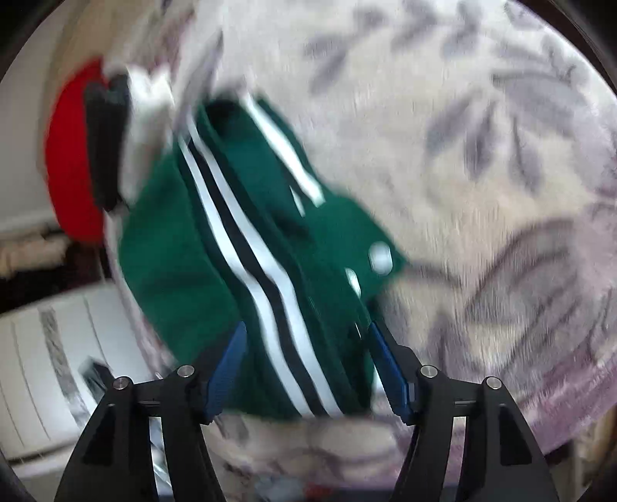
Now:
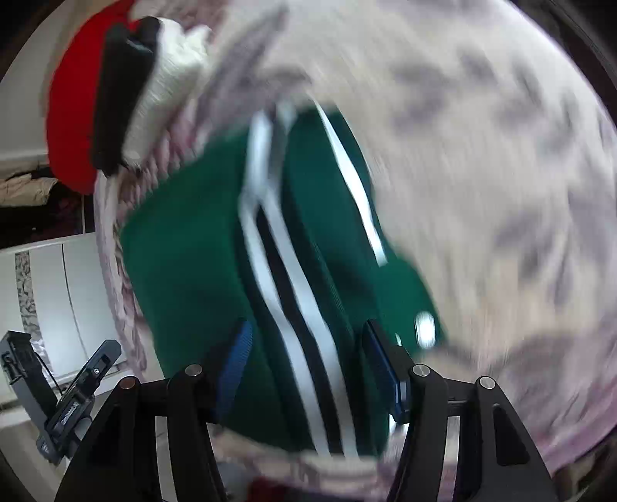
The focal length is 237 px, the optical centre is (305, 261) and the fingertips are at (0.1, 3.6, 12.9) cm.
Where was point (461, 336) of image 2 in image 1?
[426, 253]
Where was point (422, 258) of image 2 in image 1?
[363, 185]
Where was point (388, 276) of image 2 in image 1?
[328, 214]
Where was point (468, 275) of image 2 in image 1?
[412, 187]
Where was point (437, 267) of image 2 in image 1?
[380, 188]
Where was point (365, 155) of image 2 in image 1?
[294, 122]
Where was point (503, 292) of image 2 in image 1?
[457, 192]
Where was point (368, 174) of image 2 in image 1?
[295, 135]
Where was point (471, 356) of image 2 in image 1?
[448, 271]
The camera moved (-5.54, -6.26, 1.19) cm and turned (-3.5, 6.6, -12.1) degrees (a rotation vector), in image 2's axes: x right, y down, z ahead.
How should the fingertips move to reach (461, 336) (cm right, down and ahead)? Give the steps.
In image 1: (426, 253)
Lens distortion: too large to triangulate
Depth by eye ≈ 16.1 cm
Right of the camera ≈ 13.1 cm
Down from the camera ≈ 6.3 cm
From the fingertips = (right, down, depth) - fingertips = (13.1, 6.3, 16.1) - (0.1, 3.6, 12.9) = (13.0, 2.7, 3.2) cm
If I closed now, would that point be between the fingertips? no
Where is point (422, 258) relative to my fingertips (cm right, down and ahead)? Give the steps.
In image 1: (363, 185)
Lens distortion: small
Without the rotation = (363, 185) rotated by (3.5, -6.6, 12.1) degrees = (352, 182)
Parallax in y = 182 - 258 = -76 px
Pixels from centre = 182 - 261 = -79 px
Depth = (focal length × move down - pixels from centre × move ahead) / parallax = (237 × (-6.26) - (-79) × 1.19) / (-76) = (-1483.62 - (-94.01)) / (-76) = -1389.61 / (-76) = 18.3 cm
Right of the camera ≈ 9.9 cm
Down from the camera ≈ -0.2 cm
From the fingertips = (right, down, depth) - fingertips = (9.9, -0.2, 18.3) - (0.1, 3.6, 12.9) = (9.8, -3.8, 5.4) cm
If I closed now, would that point be between the fingertips? no
